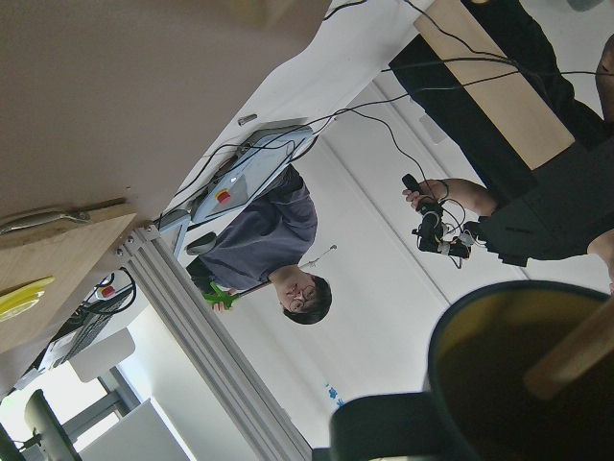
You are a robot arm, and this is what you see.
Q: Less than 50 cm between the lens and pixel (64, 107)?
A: yep
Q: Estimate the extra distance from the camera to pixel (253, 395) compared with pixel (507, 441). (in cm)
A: roughly 38.4 cm
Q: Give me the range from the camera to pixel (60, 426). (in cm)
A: roughly 97.2 cm
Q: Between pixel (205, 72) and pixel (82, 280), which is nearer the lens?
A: pixel (205, 72)
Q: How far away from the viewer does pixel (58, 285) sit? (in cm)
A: roughly 54.0 cm
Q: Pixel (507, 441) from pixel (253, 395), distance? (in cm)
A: roughly 42.8 cm
